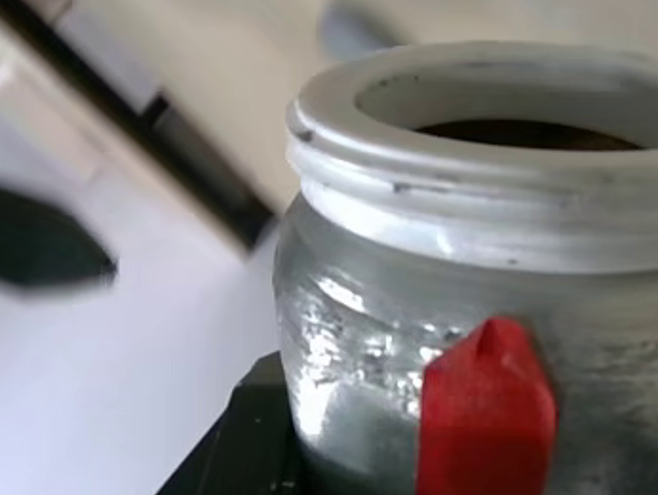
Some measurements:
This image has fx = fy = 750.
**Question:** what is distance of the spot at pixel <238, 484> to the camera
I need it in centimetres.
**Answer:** approx. 6.7 centimeters

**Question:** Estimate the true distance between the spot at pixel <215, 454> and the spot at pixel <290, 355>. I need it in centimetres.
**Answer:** approx. 1.2 centimeters

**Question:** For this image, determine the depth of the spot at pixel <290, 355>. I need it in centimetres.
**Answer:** approx. 6.9 centimeters

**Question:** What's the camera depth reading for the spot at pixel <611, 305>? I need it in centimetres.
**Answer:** approx. 5.4 centimeters

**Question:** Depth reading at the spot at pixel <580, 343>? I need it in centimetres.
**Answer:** approx. 5.4 centimeters

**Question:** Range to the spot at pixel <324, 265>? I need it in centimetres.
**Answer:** approx. 6.3 centimeters

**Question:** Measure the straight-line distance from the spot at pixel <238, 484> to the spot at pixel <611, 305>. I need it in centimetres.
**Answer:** approx. 3.6 centimeters

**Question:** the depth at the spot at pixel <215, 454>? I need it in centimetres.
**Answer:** approx. 7.1 centimeters

